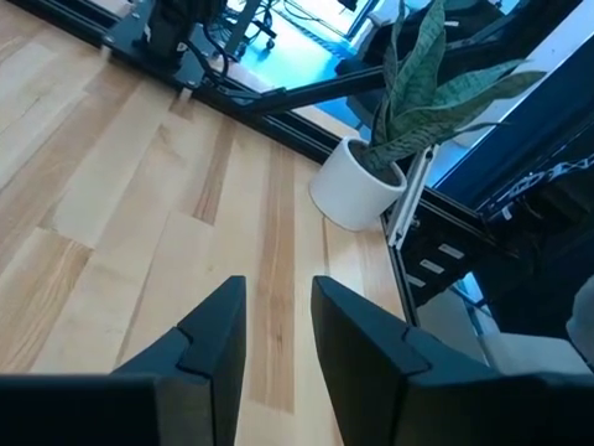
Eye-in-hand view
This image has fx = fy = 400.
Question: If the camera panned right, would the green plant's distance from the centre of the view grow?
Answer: no

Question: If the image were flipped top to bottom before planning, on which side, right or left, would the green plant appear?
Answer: right

